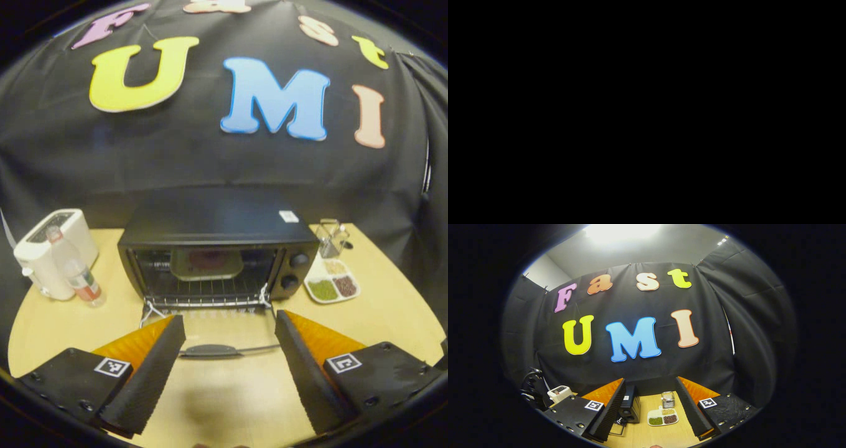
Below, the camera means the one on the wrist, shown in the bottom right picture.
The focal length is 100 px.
How far do you reckon the oven at (629, 407) is from the spot at pixel (721, 308)? I need it in centimeters. Tell me briefly. Looks like 98.6 cm.
Estimate how far from the lens the oven at (629, 407) is. I need it in centimeters. Tell me briefly. Around 32.0 cm.
Looking at this photo, what's the depth of the spot at pixel (699, 344)? I need it in centimeters. Tell me briefly. It's 65.8 cm away.
Roughly how far is the spot at pixel (607, 290) from the spot at pixel (572, 383) in the actual scene? I need it in centimeters. Tell me briefly. That's roughly 90.9 cm.
How much distance separates the camera from the spot at pixel (582, 321)? I need it in centimeters. Tell me briefly. 62.7 cm from the camera.
